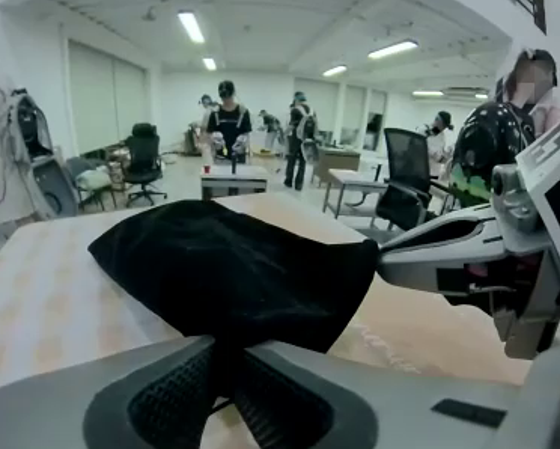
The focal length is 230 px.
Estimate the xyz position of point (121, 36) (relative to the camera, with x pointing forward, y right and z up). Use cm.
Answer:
(280.0, -267.8, 350.7)

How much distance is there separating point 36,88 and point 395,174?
3.633m

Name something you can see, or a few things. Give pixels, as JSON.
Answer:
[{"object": "bag", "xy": [232, 273]}]

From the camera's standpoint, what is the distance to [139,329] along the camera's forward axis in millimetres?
207

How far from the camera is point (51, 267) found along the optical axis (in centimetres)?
24.5

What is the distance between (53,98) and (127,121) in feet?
8.165

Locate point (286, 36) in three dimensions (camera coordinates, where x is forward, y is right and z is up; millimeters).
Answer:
(3658, 286, 3505)

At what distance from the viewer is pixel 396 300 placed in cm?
31.3

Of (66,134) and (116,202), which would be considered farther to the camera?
(116,202)

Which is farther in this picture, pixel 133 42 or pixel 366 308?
pixel 133 42

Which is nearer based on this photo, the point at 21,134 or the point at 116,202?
the point at 21,134

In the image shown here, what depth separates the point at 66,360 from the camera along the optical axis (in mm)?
145

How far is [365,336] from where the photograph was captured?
24.9cm

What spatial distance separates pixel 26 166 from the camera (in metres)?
0.772

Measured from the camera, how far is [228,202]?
0.557m

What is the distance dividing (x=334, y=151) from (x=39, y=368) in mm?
4611

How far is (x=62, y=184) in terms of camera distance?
1067 millimetres

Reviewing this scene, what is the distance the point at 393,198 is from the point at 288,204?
125.6 cm
